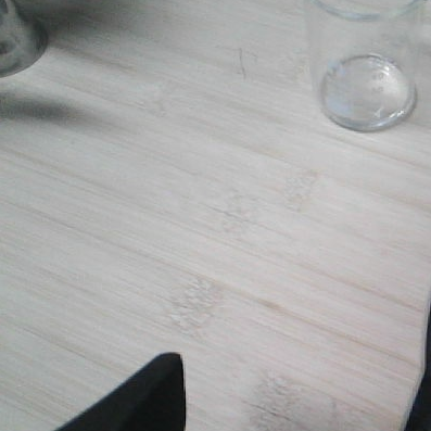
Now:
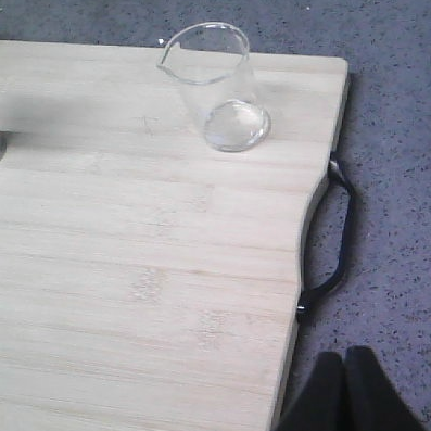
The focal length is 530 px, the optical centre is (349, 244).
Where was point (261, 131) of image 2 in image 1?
[401, 110]
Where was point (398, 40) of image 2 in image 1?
out of view
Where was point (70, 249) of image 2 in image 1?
[95, 218]
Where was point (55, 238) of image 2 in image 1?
[79, 196]
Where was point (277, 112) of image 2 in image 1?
[428, 86]
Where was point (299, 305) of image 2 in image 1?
[415, 404]
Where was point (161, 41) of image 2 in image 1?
out of view
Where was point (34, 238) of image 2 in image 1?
[50, 188]
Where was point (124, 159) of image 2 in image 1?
[200, 102]
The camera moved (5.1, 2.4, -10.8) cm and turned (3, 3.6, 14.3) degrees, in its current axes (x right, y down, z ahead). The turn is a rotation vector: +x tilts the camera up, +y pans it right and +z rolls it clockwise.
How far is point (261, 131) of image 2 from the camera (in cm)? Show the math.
Same point in image 1: (401, 110)
Lens distortion: small
Corrected for the turn = (401, 110) rotated by (-3, -3.6, -14.3) degrees = (337, 135)
Shift in x = 337 - 261 = 76 px
Pixels from centre = 337 - 349 = -12 px
Depth = (focal length * move right - pixels from centre * move ahead) / shift = (530 * 5.1 - (-12) * (-10.8)) / 76 = (2703 - 129.6) / 76 = 2573.4 / 76 = 33.9 cm
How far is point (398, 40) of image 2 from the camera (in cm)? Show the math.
Same point in image 1: out of view, so can't triangulate
Estimated depth: about 40.5 cm
